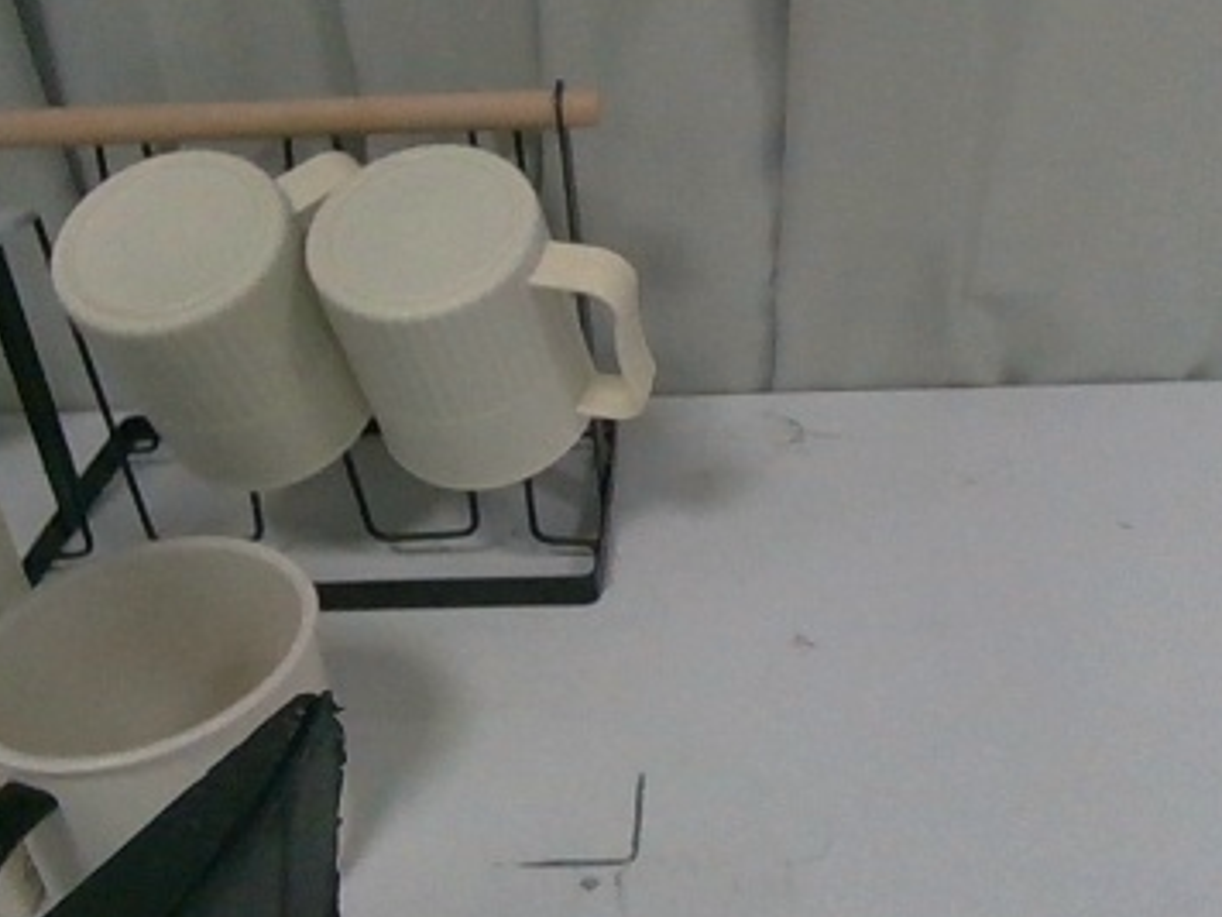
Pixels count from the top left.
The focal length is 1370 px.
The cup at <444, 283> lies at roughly forty-two centimetres from the camera.
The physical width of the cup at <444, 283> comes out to nine centimetres.
